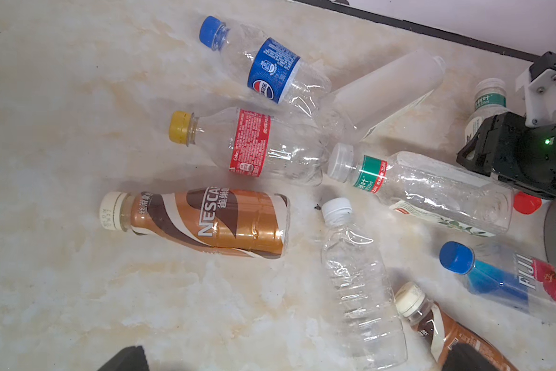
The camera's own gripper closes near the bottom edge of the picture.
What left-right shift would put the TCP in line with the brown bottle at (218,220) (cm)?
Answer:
Left 6.2 centimetres.
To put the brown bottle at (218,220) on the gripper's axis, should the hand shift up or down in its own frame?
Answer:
Down.
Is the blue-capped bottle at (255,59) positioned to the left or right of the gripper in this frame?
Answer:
Left.
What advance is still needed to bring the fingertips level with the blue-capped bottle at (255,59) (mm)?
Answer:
Approximately 299 millimetres.
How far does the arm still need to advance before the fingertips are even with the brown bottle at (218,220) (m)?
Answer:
Approximately 0.168 metres.
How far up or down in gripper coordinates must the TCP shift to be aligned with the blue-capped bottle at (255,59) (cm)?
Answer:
Up 4.8 centimetres.
